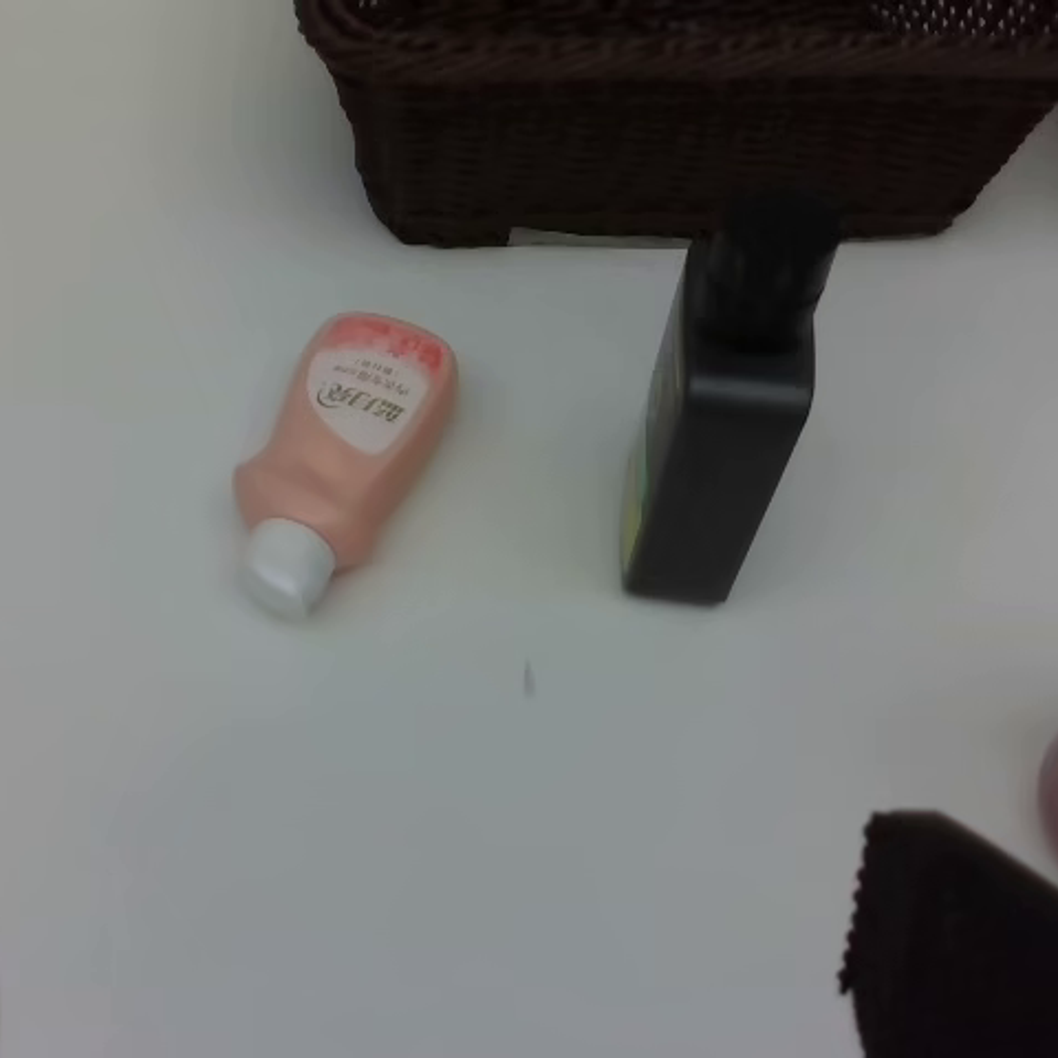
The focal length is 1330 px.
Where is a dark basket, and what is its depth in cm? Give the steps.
Location: (552, 115)
Endpoints: (353, 123), (1034, 123)
Apparent span = 1034 - 353 = 681 px
Actual span ≈ 24.4 cm
Depth = focal length * actual span / apparent span = 1330 * 24.4 / 681 = 47.7 cm
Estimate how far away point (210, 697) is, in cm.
41.0
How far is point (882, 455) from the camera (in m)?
0.474
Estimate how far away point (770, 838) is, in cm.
39.0
